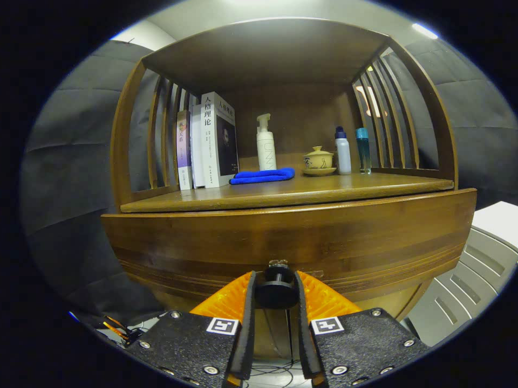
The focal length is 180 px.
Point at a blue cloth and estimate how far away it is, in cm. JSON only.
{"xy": [270, 175], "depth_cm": 36.9}
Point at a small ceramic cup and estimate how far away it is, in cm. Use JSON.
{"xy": [315, 159], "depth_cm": 38.9}
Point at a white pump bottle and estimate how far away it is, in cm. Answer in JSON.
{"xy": [265, 136], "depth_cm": 40.5}
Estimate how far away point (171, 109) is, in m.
0.337
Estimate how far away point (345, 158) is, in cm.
38.8
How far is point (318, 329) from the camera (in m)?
0.056
